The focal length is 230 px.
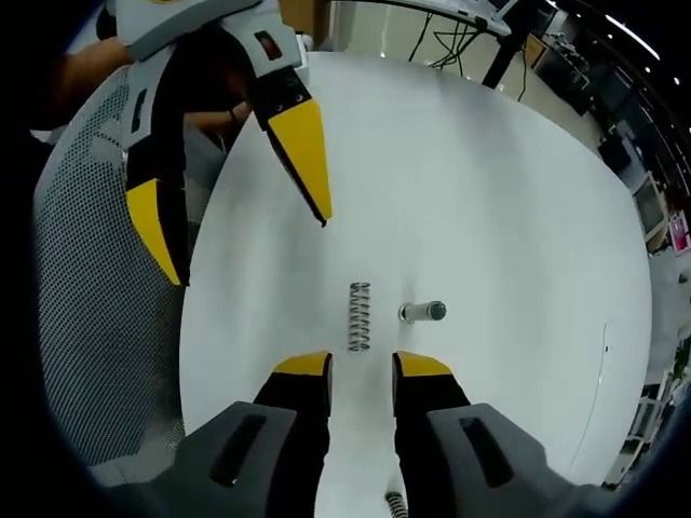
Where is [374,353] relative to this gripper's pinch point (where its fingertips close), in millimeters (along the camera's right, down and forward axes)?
(11, 11, 37)

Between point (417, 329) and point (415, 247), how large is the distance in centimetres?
6.8

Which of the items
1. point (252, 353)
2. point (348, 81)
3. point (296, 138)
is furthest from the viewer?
point (348, 81)

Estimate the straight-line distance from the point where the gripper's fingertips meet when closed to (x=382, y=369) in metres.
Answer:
0.045

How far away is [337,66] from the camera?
0.266 metres

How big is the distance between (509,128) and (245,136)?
0.379m

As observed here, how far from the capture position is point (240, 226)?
18.2 centimetres

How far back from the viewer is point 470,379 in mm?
159

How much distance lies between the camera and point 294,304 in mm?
168

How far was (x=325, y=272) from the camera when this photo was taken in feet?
0.581

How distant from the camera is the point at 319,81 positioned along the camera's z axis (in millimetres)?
249

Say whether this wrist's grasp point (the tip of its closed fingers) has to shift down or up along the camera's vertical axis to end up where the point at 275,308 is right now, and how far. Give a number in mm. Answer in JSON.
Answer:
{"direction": "up", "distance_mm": 23}

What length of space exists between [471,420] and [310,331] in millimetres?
134

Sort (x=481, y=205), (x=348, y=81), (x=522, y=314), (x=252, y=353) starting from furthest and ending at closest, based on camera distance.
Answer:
(x=348, y=81) → (x=481, y=205) → (x=522, y=314) → (x=252, y=353)

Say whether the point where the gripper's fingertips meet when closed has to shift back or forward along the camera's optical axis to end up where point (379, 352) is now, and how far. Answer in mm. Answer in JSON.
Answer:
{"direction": "forward", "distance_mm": 37}

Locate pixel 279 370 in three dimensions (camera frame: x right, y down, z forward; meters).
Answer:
(-0.032, 0.049, 0.087)

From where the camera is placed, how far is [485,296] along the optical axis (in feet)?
0.596

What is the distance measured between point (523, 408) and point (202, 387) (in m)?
0.310

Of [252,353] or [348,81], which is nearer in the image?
[252,353]

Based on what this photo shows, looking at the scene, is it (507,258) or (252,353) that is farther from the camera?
(507,258)

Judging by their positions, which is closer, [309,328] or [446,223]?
[309,328]

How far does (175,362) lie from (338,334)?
0.179 metres

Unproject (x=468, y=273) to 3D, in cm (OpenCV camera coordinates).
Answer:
(10.2, 1.4, 18.6)

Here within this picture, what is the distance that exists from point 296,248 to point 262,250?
2.9 cm

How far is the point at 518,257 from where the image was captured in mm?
196

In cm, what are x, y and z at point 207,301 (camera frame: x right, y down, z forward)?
(-12.3, 3.7, 16.2)

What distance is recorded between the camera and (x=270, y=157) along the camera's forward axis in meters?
0.205
